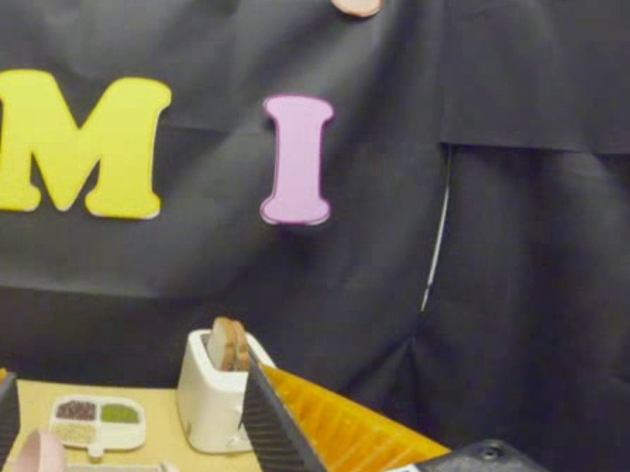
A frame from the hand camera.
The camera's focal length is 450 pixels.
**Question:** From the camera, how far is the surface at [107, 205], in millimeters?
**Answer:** 801 mm

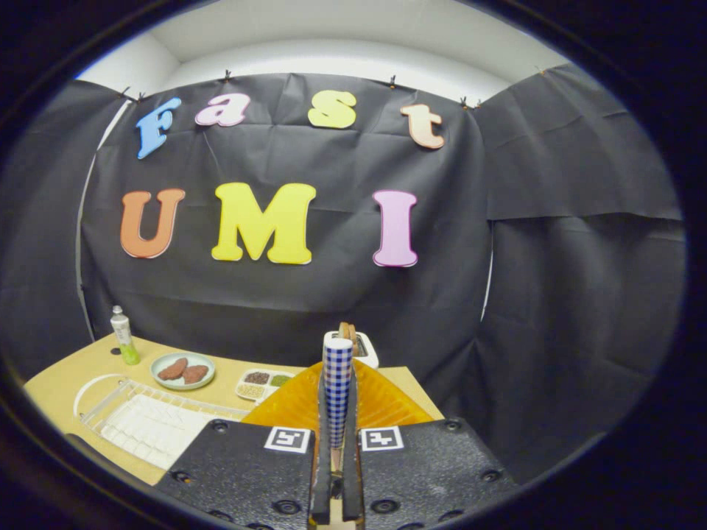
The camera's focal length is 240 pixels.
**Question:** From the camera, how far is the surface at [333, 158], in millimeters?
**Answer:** 775 mm

